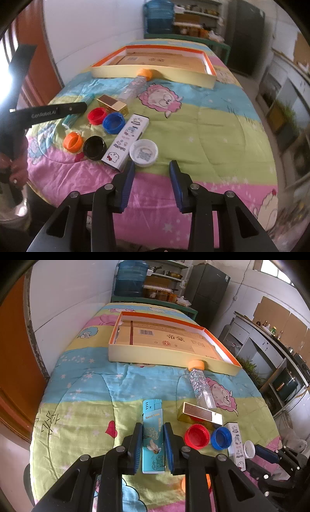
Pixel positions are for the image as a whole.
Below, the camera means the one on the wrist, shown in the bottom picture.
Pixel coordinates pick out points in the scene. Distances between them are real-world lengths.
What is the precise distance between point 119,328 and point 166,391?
20.5 centimetres

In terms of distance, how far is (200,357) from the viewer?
0.199 m

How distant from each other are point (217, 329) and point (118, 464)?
257.4cm

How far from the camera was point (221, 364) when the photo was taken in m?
0.217

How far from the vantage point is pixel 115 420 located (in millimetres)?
126

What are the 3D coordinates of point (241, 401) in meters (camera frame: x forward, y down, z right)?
(0.200, 0.014, 0.184)

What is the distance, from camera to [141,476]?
96mm

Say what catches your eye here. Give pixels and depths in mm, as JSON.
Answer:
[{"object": "quilt", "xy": [81, 411], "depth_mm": 120}, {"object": "blue lighter", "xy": [153, 434], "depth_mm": 115}]

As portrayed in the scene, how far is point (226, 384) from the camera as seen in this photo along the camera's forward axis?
219 mm

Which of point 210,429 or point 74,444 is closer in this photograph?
point 74,444

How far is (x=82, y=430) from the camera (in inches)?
4.25

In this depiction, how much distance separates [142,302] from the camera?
78.3 centimetres

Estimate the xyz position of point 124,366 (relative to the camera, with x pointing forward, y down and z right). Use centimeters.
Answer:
(17.9, -4.4, -4.6)

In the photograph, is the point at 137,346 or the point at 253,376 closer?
the point at 137,346

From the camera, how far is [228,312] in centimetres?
146.8

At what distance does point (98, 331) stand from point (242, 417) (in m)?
0.374

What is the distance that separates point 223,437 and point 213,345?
1.016 ft

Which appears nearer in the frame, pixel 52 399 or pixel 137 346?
pixel 52 399
